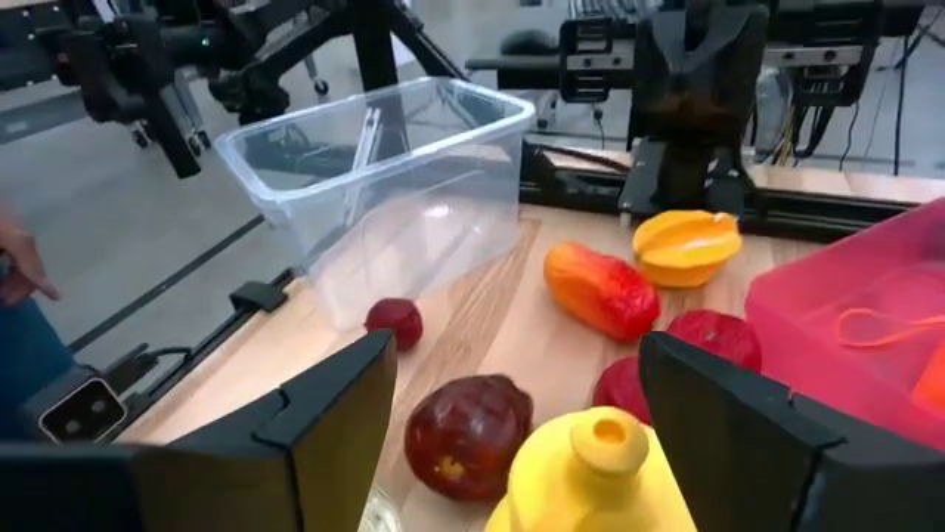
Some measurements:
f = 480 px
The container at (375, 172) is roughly 231 mm across.
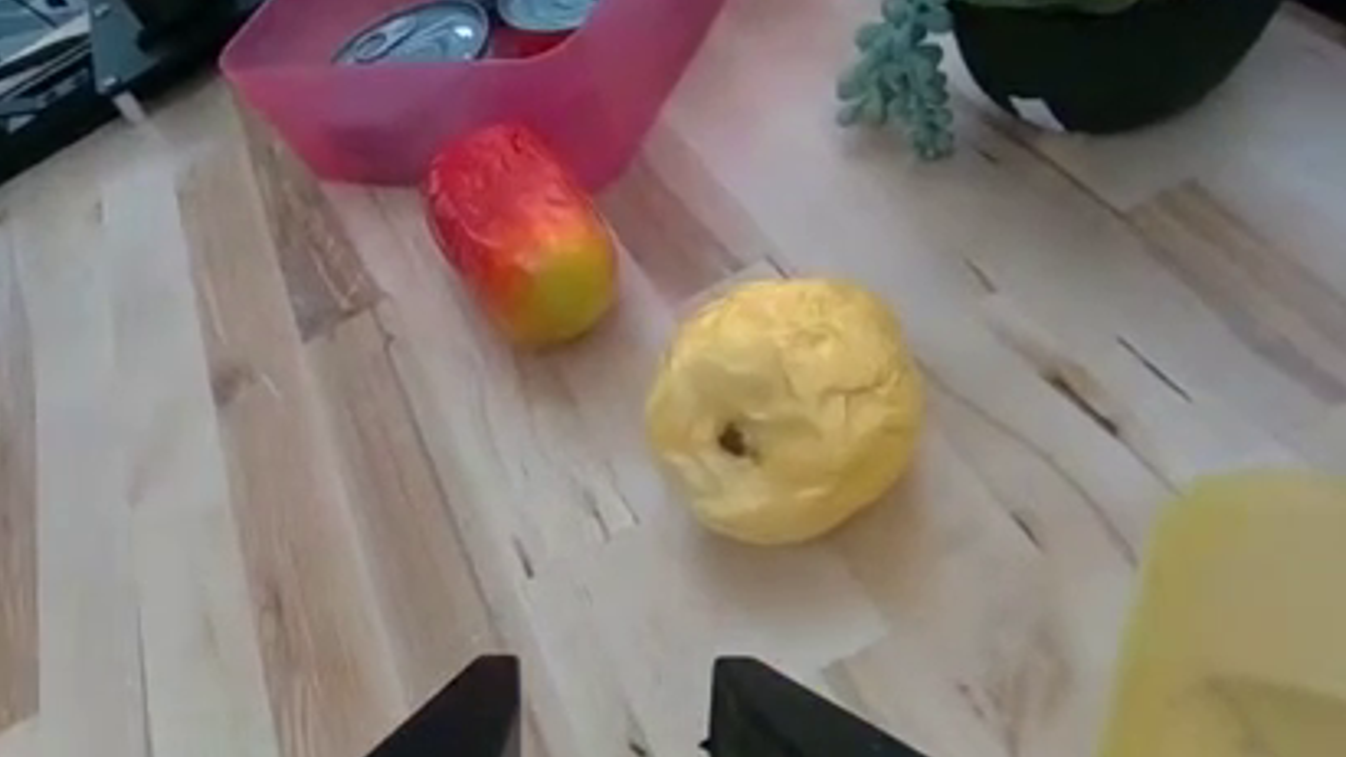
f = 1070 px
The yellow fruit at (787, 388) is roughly 68 mm across.
